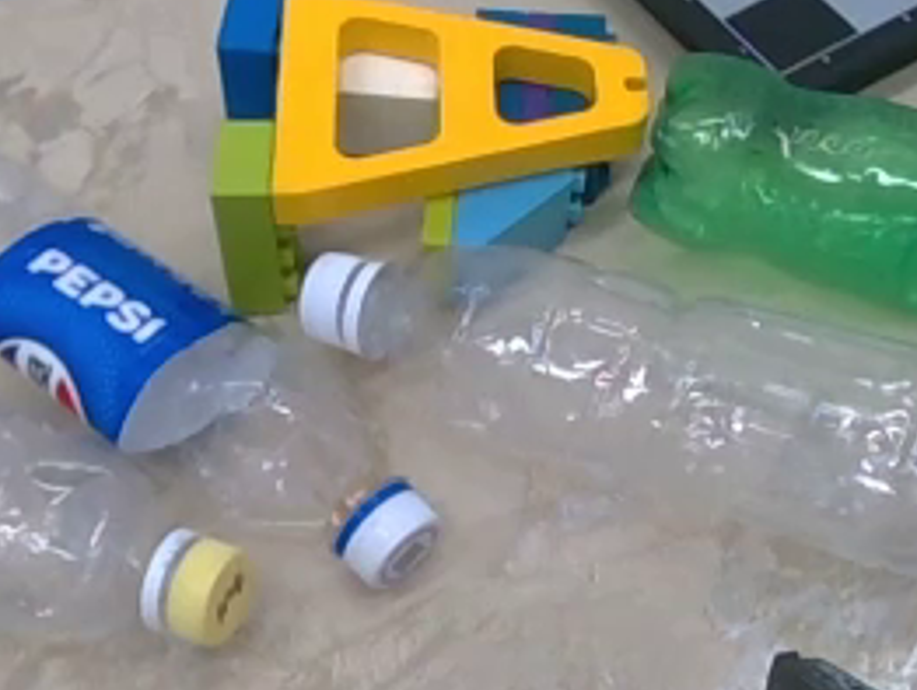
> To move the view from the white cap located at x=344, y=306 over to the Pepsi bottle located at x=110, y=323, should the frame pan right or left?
left
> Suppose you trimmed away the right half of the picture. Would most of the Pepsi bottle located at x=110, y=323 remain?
yes
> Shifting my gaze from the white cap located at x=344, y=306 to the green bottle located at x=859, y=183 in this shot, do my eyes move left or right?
right
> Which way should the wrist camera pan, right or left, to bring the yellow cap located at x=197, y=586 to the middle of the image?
left
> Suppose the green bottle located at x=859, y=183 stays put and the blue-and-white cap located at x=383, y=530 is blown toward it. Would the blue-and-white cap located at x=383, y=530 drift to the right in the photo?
yes
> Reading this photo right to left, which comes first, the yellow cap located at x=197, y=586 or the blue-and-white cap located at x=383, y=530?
the blue-and-white cap
